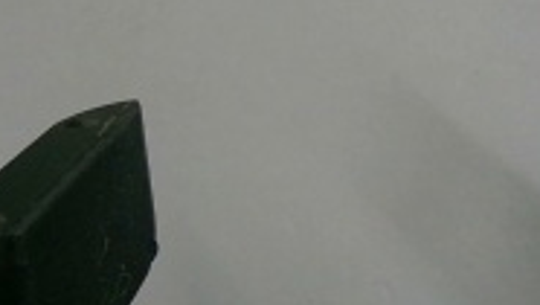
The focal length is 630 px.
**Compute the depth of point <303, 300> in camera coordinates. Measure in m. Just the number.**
0.149

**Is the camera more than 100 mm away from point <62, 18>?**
Yes.

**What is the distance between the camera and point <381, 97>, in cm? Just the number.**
16.2

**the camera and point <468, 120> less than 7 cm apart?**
No.

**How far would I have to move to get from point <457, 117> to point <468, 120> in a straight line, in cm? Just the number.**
0.3

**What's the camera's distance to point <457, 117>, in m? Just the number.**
0.149

